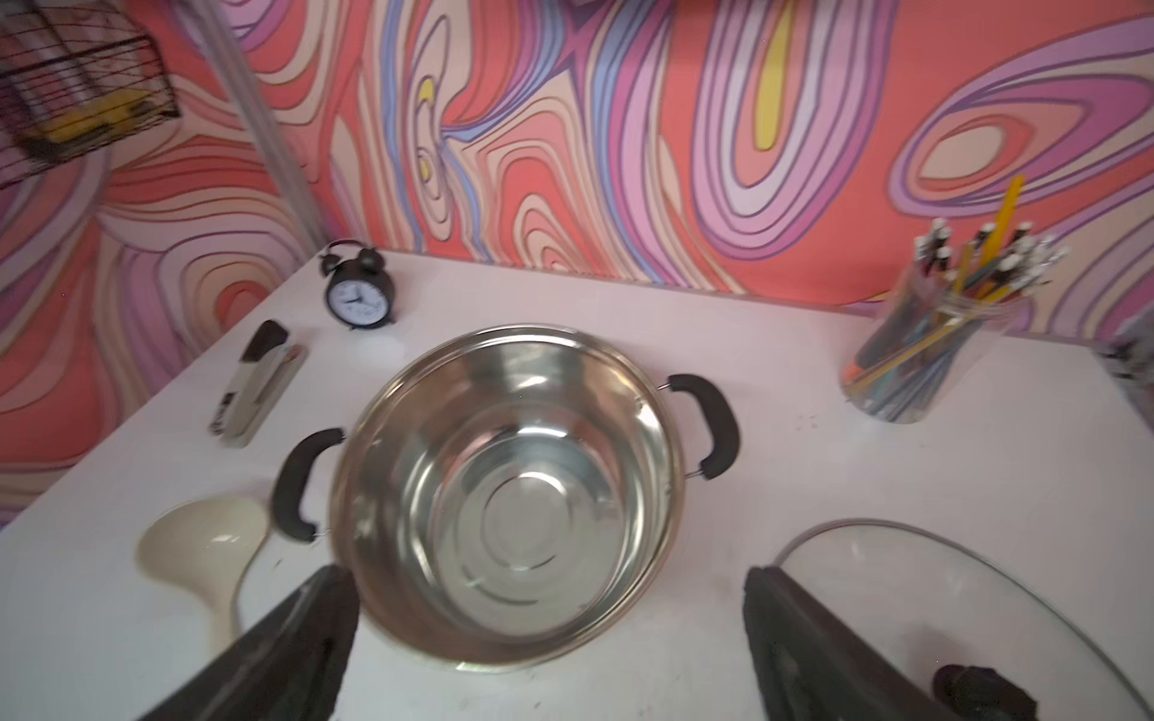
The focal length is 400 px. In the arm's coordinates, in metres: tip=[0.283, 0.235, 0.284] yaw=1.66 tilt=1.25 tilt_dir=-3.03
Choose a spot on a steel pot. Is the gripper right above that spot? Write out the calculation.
Steel pot: pixel (506, 501)
Where the gripper would land: below the image
Error right in the image ≈ -0.077 m
Error up in the image ≈ 0.160 m
Image right, in the arm's axes = (cos(yaw), sin(yaw)) = (cos(1.66), sin(1.66)) = (-0.089, 0.996)
Image up, in the arm's axes = (-sin(yaw), cos(yaw)) = (-0.996, -0.089)
Move = error right · image right + error up · image up = -0.077 · (-0.089, 0.996) + 0.160 · (-0.996, -0.089) = (-0.153, -0.091) m
Goal = tip + move = (0.283, 0.235) + (-0.153, -0.091) = (0.130, 0.144) m
Length of the move = √((-0.153)² + (-0.091)²) = 0.178 m
Lined up (within 0.02 m)? 0.178 ≥ 0.02, so no
